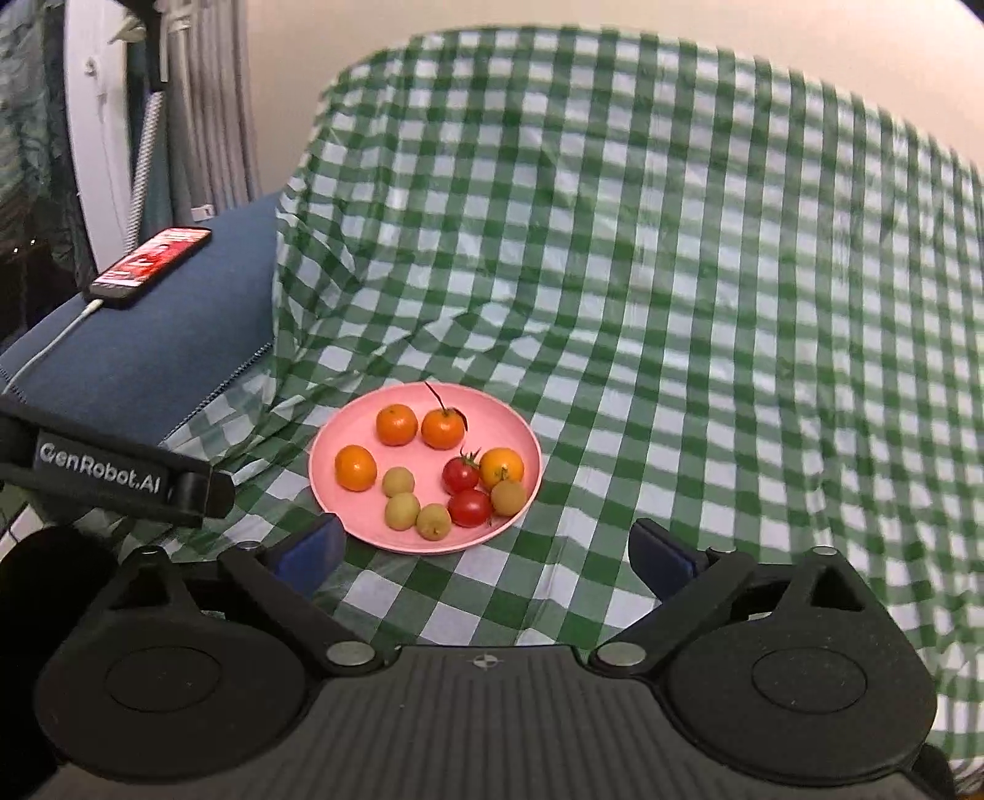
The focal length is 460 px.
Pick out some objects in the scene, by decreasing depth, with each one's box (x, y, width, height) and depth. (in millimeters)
1. gray curtain: [167, 0, 92, 223], 753 mm
2. green checkered tablecloth: [163, 28, 821, 749], 544 mm
3. pink plate: [309, 382, 233, 172], 435 mm
4. orange tomato: [420, 407, 46, 43], 408 mm
5. orange tomato: [376, 404, 42, 42], 408 mm
6. orange tomato: [479, 447, 46, 42], 365 mm
7. red tomato: [442, 452, 38, 43], 364 mm
8. green olive: [382, 466, 33, 32], 363 mm
9. orange tomato: [335, 445, 42, 47], 363 mm
10. green olive: [384, 492, 37, 39], 343 mm
11. red tomato: [447, 488, 45, 40], 343 mm
12. green olive: [490, 480, 38, 38], 341 mm
13. green olive: [416, 503, 36, 38], 336 mm
14. smartphone: [83, 227, 129, 81], 316 mm
15. blue cushion: [0, 196, 277, 248], 309 mm

